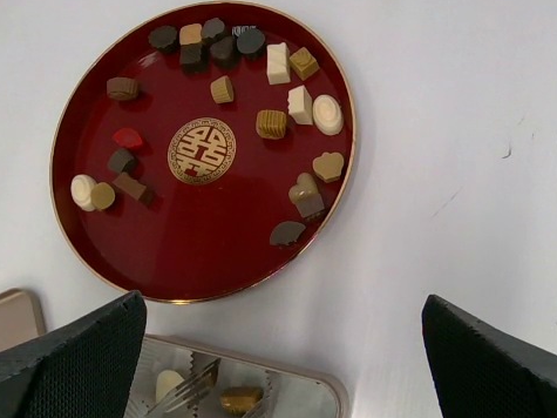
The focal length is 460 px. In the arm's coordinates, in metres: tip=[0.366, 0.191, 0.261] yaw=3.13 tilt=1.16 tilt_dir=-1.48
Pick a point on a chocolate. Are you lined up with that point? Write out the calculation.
Chocolate: at (250, 44)
Where the gripper would land if lowered vertically: (353, 349)
Offset right in the picture ≈ -0.090 m
Offset up in the picture ≈ 0.296 m
Picture right, in the arm's axes = (cos(yaw), sin(yaw)) = (cos(3.13), sin(3.13)) = (-1.000, 0.012)
Picture up, in the arm's axes = (-sin(yaw), cos(yaw)) = (-0.012, -1.000)
Move = offset right · picture right + offset up · picture up = -0.090 · (-1.000, 0.012) + 0.296 · (-0.012, -1.000) = (0.086, -0.297) m
New position = tip + move = (0.366, 0.191) + (0.086, -0.297) = (0.452, -0.106) m
Length of the move = √(0.086² + (-0.297)²) = 0.309 m
Lined up (within 0.02 m)? 0.309 ≥ 0.02, so no
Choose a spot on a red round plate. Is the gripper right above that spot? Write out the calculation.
Red round plate: at (198, 244)
Where the gripper would land if lowered vertically: (353, 349)
Offset right in the picture ≈ -0.138 m
Offset up in the picture ≈ 0.094 m
Picture right, in the arm's axes = (cos(yaw), sin(yaw)) = (cos(3.13), sin(3.13)) = (-1.000, 0.012)
Picture up, in the arm's axes = (-sin(yaw), cos(yaw)) = (-0.012, -1.000)
Move = offset right · picture right + offset up · picture up = -0.138 · (-1.000, 0.012) + 0.094 · (-0.012, -1.000) = (0.137, -0.096) m
New position = tip + move = (0.366, 0.191) + (0.137, -0.096) = (0.503, 0.095) m
Length of the move = √(0.137² + (-0.096)²) = 0.167 m
Lined up (within 0.02 m)? 0.167 ≥ 0.02, so no
